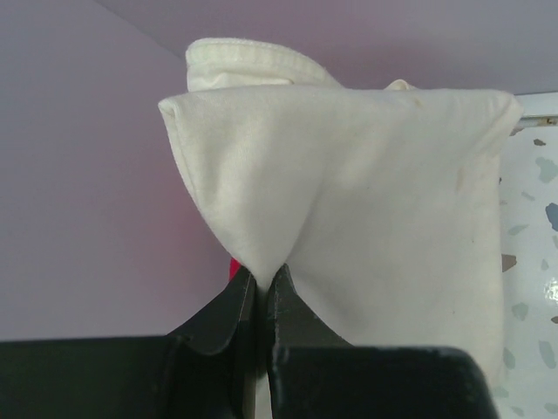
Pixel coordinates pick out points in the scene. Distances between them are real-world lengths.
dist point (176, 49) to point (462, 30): 25.5 cm
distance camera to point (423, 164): 18.8 cm
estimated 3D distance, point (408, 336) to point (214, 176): 15.0 cm
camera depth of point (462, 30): 22.2 cm
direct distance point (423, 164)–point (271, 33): 16.9 cm
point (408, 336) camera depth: 19.7 cm
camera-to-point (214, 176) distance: 12.2 cm
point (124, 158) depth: 31.5 cm
